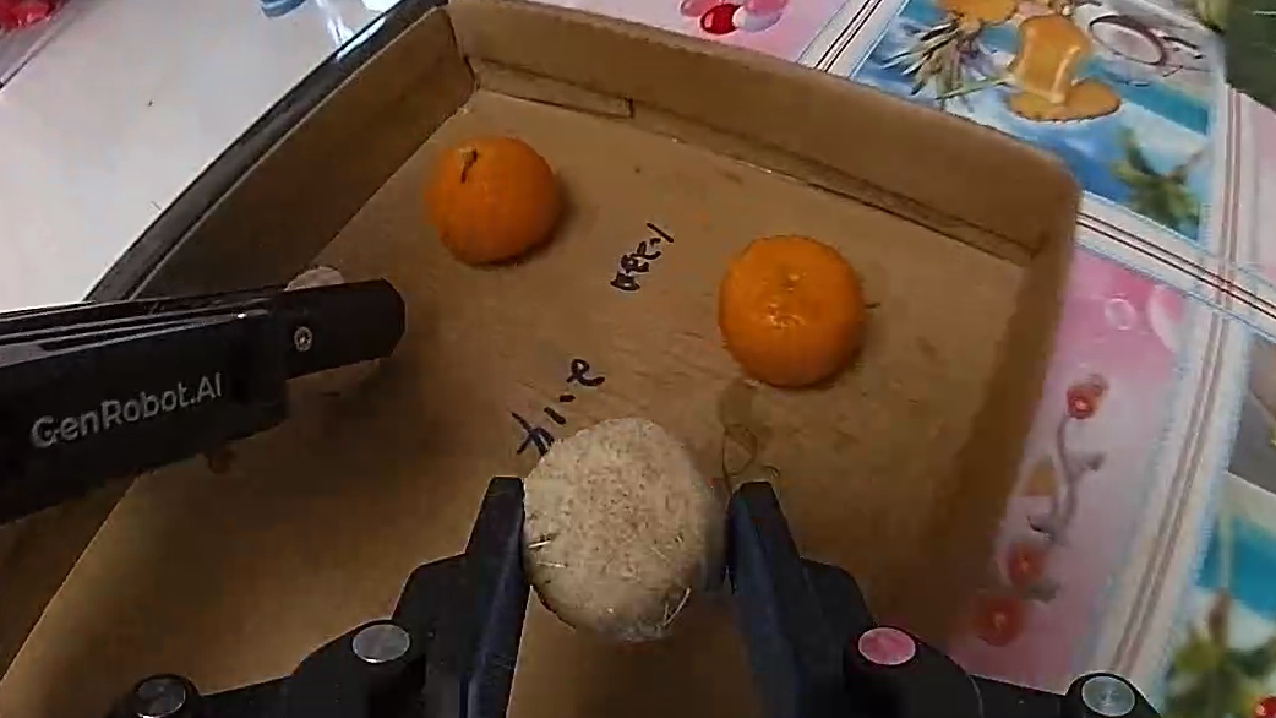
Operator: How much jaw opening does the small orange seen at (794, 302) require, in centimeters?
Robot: 3.1 cm
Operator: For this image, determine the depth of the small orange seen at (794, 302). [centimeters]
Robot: 15.6 cm
